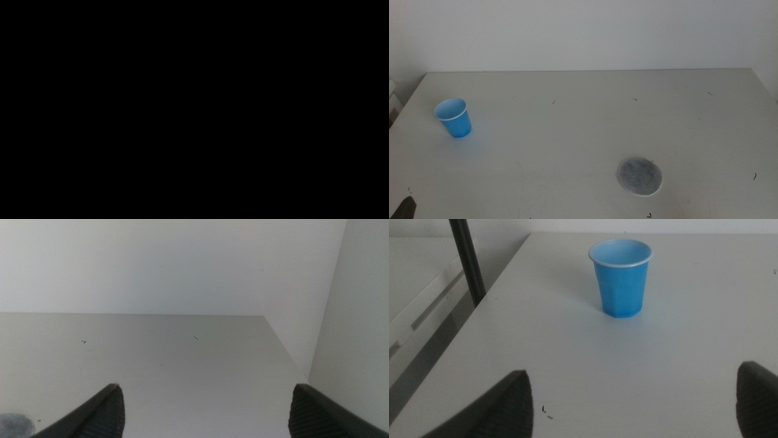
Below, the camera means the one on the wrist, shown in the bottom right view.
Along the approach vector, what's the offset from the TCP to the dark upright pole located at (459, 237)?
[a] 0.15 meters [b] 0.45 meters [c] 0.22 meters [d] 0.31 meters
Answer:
[d]
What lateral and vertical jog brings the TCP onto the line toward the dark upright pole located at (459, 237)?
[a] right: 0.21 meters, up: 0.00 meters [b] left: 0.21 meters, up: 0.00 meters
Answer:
[b]
